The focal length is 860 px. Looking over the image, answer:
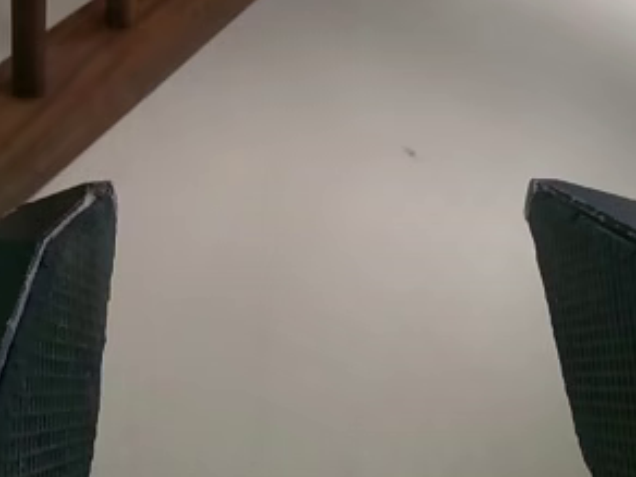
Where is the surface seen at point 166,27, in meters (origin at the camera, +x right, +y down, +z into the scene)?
(-0.040, -0.056, 0.223)

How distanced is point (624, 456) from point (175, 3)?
0.179 meters

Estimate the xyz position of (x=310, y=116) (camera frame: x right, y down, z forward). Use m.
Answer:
(-0.002, -0.035, 0.241)

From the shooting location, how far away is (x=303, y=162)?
0.749ft

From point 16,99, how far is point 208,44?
77mm

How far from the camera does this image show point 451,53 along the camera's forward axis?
274 mm

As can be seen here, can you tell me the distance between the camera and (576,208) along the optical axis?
3.74 inches

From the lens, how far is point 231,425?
169 millimetres

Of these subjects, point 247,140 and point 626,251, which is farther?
point 247,140

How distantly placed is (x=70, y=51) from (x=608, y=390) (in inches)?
6.29

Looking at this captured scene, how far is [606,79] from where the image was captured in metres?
0.282

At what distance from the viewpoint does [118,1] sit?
20.9 centimetres

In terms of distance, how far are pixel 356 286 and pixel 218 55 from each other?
0.090m

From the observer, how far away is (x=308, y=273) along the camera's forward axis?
202 millimetres

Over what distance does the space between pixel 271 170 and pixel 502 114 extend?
0.077 meters

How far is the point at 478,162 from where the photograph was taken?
242 mm

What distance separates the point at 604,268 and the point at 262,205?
134 mm

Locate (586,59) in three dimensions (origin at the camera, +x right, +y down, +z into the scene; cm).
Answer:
(8.9, -6.0, 28.8)

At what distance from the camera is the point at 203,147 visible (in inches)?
8.85

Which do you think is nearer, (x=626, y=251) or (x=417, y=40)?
(x=626, y=251)
